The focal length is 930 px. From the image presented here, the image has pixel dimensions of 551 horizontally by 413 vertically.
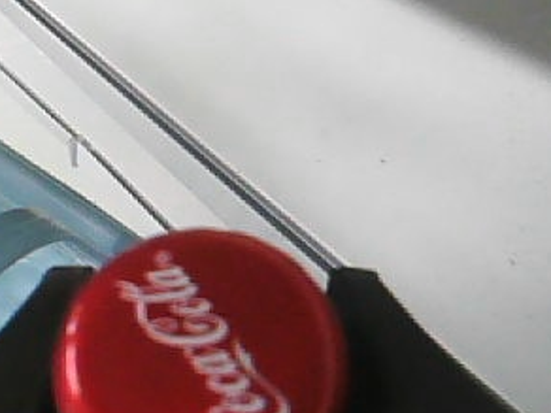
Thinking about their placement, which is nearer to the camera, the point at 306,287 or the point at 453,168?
the point at 306,287

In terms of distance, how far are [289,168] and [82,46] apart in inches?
6.98

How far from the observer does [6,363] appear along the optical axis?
88 millimetres

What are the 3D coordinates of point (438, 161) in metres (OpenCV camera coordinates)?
(0.076, -0.021, 0.441)

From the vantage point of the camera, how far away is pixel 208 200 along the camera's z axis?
0.482 meters

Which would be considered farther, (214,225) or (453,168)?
(214,225)

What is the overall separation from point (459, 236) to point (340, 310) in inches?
12.65

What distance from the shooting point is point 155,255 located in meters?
0.089

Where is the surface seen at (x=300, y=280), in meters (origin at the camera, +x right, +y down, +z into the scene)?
(0.002, 0.007, 0.088)

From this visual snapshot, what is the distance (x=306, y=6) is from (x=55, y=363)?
464 millimetres

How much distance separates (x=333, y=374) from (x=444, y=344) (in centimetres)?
31.5

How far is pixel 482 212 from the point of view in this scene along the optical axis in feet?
1.373

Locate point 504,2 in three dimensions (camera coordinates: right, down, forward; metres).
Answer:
(0.121, -0.108, 0.493)

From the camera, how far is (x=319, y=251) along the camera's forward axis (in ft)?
1.393

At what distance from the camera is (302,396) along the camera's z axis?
7.7 centimetres

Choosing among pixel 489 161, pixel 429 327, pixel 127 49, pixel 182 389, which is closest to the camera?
pixel 182 389

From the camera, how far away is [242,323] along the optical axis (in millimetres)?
83

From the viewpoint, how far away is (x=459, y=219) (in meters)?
0.418

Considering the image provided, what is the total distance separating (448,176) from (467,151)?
16 mm

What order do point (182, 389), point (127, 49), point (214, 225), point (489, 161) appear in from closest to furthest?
point (182, 389) → point (489, 161) → point (214, 225) → point (127, 49)

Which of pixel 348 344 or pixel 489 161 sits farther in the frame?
pixel 489 161

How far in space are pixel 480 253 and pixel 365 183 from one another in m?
0.064

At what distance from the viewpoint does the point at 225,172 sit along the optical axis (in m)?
0.468
